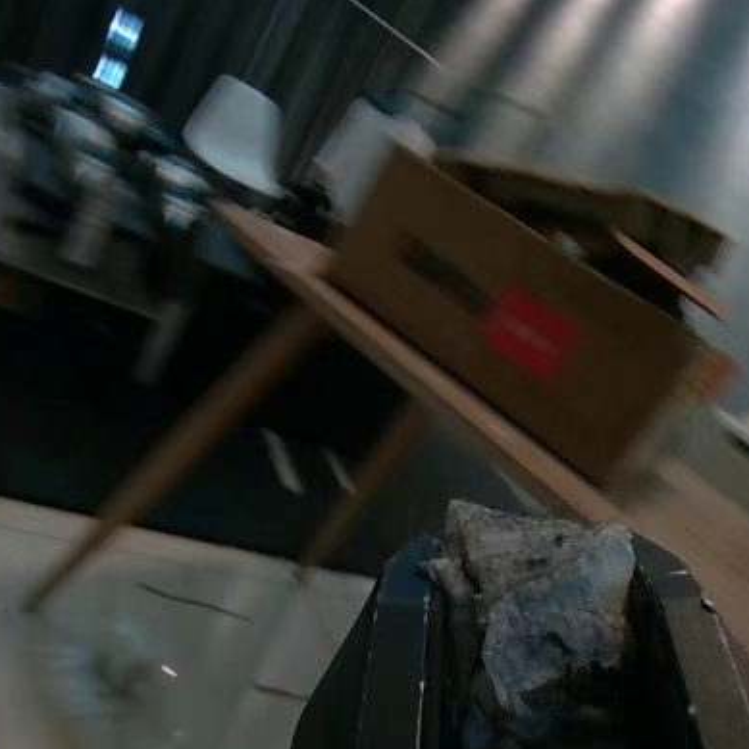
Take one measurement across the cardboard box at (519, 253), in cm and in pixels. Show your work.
Actual span ≈ 45.7 cm
Edges: (391, 156), (693, 386)
Span in the image = sqrt((693 - 391)^2 + (386 - 156)^2) = 380 px
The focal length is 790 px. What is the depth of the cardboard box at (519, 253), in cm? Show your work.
Depth = focal length * actual span / span in the image = 790 * 45.7 / 380 = 95.0 cm
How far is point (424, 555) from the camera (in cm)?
9.0
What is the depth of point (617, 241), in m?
0.974
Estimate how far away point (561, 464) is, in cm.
87.9
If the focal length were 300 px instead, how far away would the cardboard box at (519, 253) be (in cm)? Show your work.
Depth = focal length * actual span / span in the image = 300 * 45.7 / 380 = 36.1 cm
